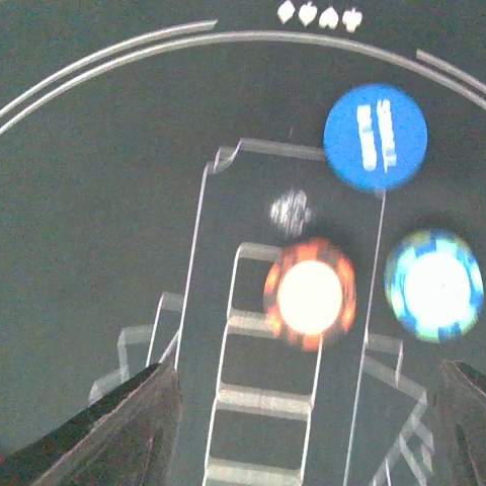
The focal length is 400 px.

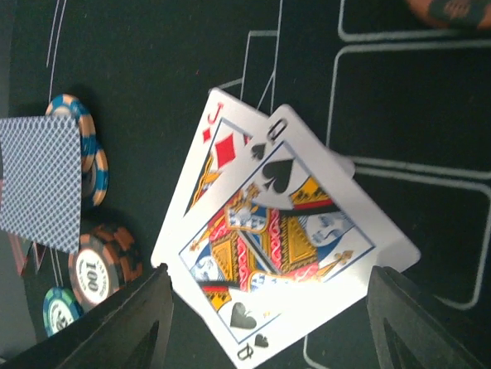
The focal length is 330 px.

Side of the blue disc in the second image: left.
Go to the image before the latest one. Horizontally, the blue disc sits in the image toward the right.
